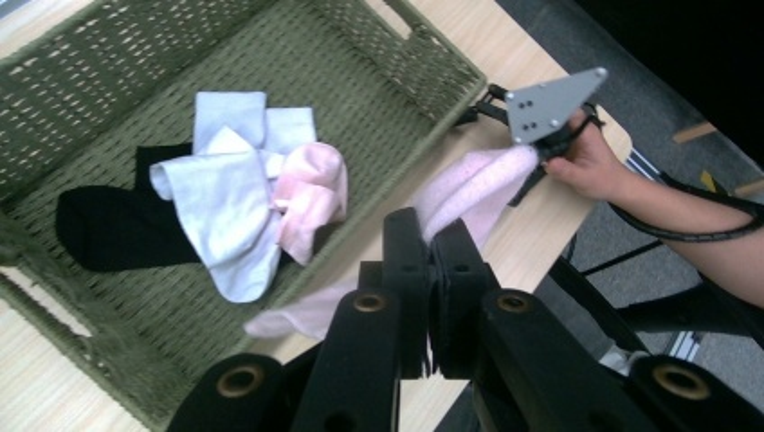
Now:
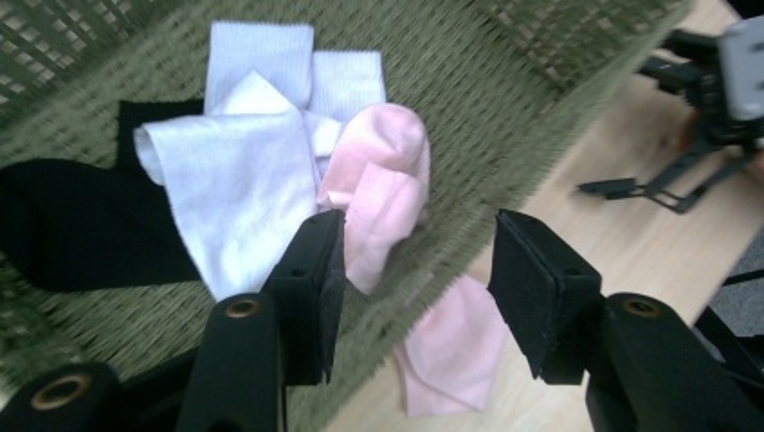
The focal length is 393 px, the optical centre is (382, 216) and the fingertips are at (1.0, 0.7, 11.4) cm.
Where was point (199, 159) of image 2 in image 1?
[193, 182]
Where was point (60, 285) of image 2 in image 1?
[99, 268]
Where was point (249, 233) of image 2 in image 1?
[225, 226]
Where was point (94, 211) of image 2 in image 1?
[123, 218]
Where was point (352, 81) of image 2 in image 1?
[293, 127]
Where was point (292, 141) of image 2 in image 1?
[251, 169]
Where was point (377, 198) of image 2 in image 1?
[304, 202]
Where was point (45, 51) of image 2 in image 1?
[88, 116]
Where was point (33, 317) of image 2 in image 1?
[85, 290]
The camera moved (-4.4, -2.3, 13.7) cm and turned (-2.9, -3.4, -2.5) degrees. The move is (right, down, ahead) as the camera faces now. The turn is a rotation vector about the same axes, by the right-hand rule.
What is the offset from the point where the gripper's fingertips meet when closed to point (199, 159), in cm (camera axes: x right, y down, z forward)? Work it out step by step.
In image 1: (193, 182)
Lens distortion: small
Without the rotation = (193, 182) rotated by (2.9, 3.4, 2.5) degrees = (222, 155)
Parallax in x = 222 - 199 = 23 px
Pixels from centre = 222 - 382 = -160 px
Depth = (focal length * move right - pixels from centre * move ahead) / parallax = (393 * (-4.4) - (-160) * 13.7) / 23 = (-1729.2 - (-2192)) / 23 = 462.8 / 23 = 20.1 cm
Right of the camera = (x - centre x) * depth / focal length = (199 - 382) * 20.1 / 393 = -9.4 cm
Down from the camera = (y - centre y) * depth / focal length = (159 - 216) * 20.1 / 393 = -2.9 cm
From the fingertips = (right, down, depth) - fingertips = (-9.4, -2.9, 20.1) - (1.0, 0.7, 11.4) = (-10.4, -3.6, 8.7) cm
Between the fingers? no
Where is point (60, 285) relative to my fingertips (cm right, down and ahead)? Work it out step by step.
In image 1: (99, 268)
Lens distortion: small
Without the rotation = (99, 268) rotated by (2.9, 3.4, 2.5) degrees = (133, 235)
Parallax in x = 133 - 60 = 73 px
Pixels from centre = 133 - 382 = -249 px
Depth = (focal length * move right - pixels from centre * move ahead) / parallax = (393 * (-4.4) - (-249) * 13.7) / 73 = (-1729.2 - (-3411.3)) / 73 = 1682.1 / 73 = 23.0 cm
Right of the camera: about -19.1 cm
Down from the camera: about 4.1 cm
From the fingertips = (right, down, depth) - fingertips = (-19.1, 4.1, 23.0) - (1.0, 0.7, 11.4) = (-20.1, 3.4, 11.6) cm
Between the fingers? no
